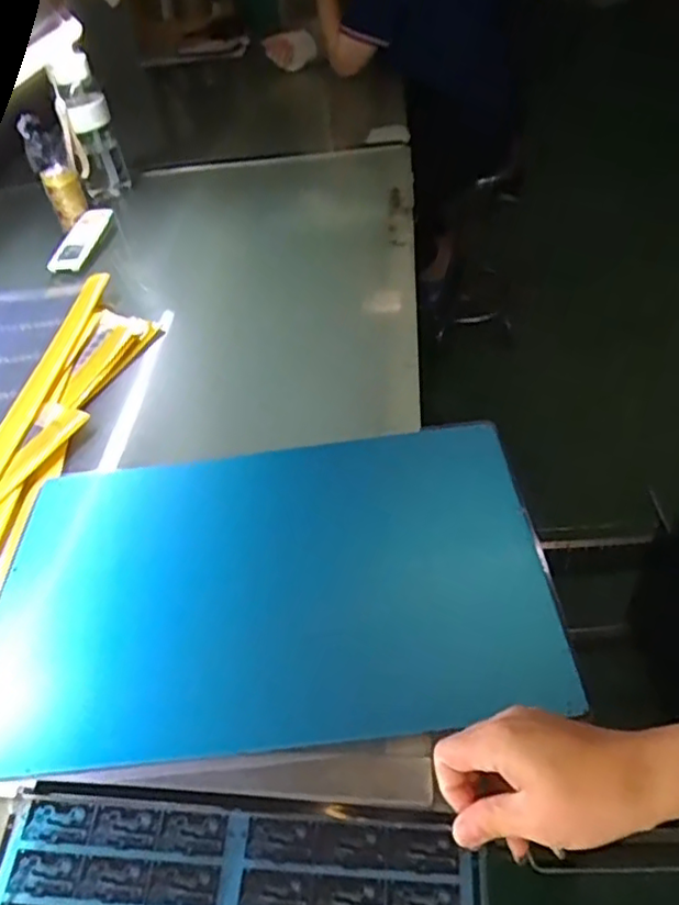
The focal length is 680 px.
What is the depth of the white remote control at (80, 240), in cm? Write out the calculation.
Edges: (101, 208), (58, 273)
True size across the view ≈ 11.7 cm
Size in pixels = sqrt((101 - 58)^2 + (273 - 208)^2) = 78 px
Depth = focal length * true size / size in pixels = 680 * 11.7 / 78 = 102.0 cm
